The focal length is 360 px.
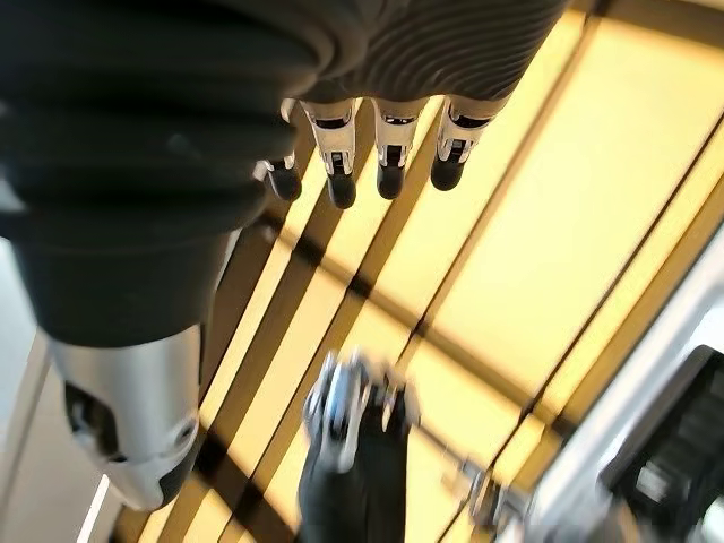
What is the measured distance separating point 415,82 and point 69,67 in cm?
6.8

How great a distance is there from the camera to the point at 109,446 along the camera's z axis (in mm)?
71

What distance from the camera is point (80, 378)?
0.064 m

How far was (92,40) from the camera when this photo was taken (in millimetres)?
40

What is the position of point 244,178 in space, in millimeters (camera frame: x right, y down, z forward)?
(-17, -19, 60)

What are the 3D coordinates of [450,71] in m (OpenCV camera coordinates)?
(0.024, -0.049, 0.081)

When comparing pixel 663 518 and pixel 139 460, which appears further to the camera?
pixel 663 518

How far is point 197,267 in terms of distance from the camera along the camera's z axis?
6.2cm

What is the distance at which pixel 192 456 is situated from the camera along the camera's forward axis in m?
0.086

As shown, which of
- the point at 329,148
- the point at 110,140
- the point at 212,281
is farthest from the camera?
the point at 329,148

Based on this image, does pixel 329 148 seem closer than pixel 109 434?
No

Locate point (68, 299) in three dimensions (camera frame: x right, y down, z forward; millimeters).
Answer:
(-43, 2, 56)

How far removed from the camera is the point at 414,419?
0.291m

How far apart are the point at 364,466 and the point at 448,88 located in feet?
0.830

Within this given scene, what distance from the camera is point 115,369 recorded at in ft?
0.208

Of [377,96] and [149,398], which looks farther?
[377,96]

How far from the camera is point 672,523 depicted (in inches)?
14.43

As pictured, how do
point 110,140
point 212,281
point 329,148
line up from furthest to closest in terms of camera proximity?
point 329,148 → point 212,281 → point 110,140

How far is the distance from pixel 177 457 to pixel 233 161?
0.212 ft

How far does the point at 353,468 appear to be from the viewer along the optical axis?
0.257 meters

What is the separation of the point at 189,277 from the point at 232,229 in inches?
0.44

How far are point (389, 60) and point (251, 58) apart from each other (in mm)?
39

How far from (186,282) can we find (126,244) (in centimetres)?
1.2
